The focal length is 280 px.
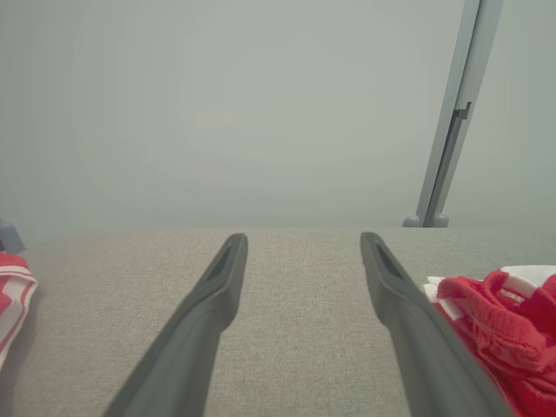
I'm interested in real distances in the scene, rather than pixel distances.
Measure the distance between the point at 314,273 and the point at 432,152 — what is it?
1.586ft

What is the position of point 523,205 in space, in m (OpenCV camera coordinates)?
(0.617, -0.008, 0.646)

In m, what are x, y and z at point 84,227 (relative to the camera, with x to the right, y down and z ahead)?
(-0.441, 0.045, 0.690)

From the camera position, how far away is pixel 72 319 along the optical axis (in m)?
0.245

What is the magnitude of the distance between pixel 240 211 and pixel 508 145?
2.053 ft

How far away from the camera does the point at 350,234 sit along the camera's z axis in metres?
0.367

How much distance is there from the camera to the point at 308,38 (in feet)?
1.700

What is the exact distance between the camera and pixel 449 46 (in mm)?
511

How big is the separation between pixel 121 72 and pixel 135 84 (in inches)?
1.17

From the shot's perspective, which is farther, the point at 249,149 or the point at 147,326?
the point at 249,149

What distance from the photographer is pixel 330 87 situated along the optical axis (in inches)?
21.76

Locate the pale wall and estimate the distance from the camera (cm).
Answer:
[199,103], 57.2 cm

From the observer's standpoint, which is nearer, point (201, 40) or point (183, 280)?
point (183, 280)

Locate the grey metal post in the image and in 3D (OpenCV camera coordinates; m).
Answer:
(447, 145), at (0.380, -0.143, 0.604)

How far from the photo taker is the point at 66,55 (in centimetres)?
53.7

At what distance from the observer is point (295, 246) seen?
1.120 ft

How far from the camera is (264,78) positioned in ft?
1.804

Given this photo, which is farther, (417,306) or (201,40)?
(201,40)

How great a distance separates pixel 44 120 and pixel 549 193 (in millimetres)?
1128
